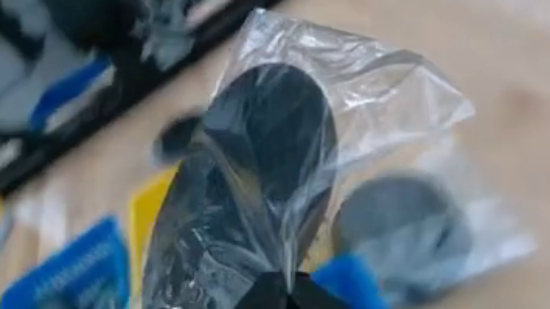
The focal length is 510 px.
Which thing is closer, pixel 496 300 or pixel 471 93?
pixel 496 300

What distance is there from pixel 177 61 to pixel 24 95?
338.5 cm

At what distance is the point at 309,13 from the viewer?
1.893 feet

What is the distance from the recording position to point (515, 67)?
359 mm

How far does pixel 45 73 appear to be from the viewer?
3.618m

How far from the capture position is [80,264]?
37.1 cm

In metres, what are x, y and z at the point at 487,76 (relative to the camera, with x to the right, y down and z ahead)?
(0.144, -0.052, 0.366)

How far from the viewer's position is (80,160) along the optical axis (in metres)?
0.612

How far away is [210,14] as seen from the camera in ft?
2.255

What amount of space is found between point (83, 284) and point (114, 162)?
21.1 cm

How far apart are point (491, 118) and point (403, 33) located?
149mm

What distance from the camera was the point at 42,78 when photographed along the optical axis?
142.52 inches

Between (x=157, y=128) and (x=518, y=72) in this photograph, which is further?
(x=157, y=128)

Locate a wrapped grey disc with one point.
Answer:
(252, 171)

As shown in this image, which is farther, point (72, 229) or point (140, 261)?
point (72, 229)

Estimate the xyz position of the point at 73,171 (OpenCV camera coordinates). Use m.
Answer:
(-0.247, 0.020, 0.598)

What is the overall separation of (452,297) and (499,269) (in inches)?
1.05

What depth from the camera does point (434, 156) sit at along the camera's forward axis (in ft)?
1.082
